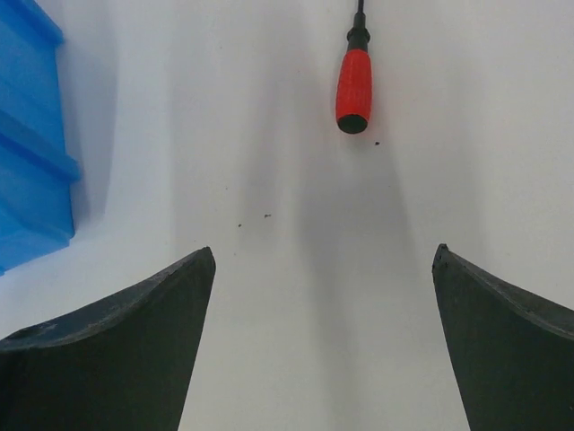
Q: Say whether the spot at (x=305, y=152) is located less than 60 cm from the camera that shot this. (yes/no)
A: Yes.
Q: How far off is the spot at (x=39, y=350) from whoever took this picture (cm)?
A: It's about 6.5 cm away.
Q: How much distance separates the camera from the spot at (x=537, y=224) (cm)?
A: Approximately 20.2 cm.
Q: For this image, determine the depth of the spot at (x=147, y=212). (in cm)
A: I'd estimate 26.1 cm.
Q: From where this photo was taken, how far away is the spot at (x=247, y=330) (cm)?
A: 21.9 cm.
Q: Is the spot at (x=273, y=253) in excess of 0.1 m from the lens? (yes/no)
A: Yes.
